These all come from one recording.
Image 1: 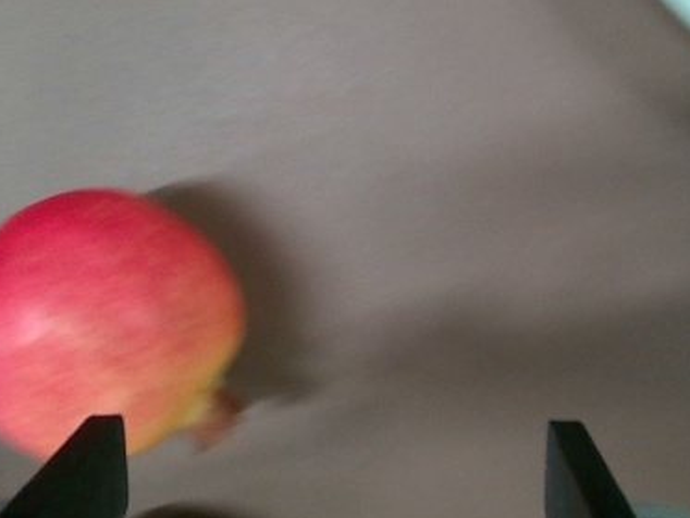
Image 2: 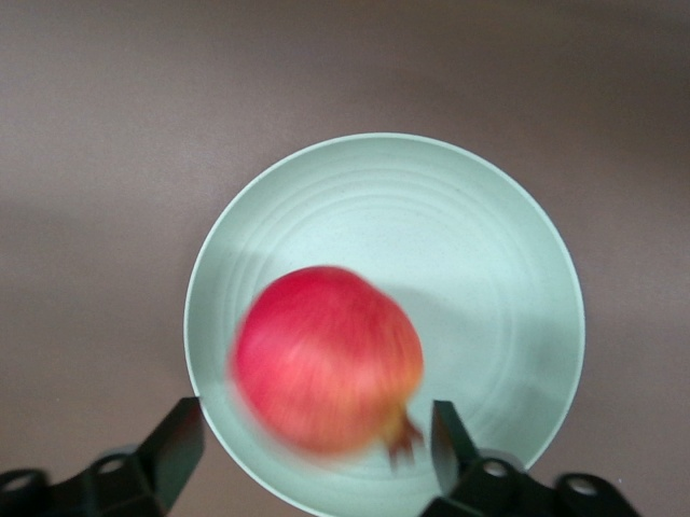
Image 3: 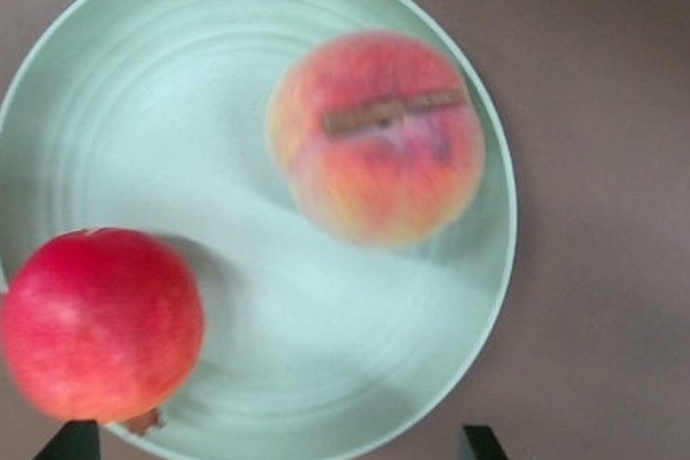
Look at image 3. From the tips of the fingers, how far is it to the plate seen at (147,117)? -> 17.2 cm
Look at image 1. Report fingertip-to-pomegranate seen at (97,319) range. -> 7.7 cm
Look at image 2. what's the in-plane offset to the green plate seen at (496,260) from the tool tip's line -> 10.4 cm to the right; 4.8 cm up
